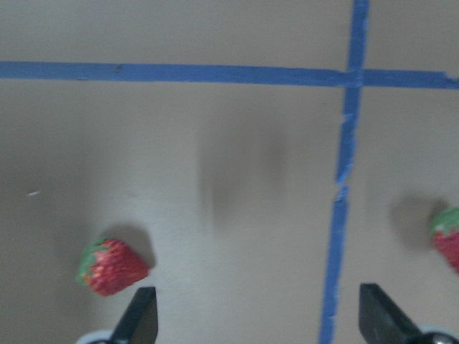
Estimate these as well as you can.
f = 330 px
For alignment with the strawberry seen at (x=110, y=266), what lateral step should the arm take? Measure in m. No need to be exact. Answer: Left: 0.08 m.
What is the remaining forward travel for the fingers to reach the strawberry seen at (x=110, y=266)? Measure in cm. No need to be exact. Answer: 2 cm.
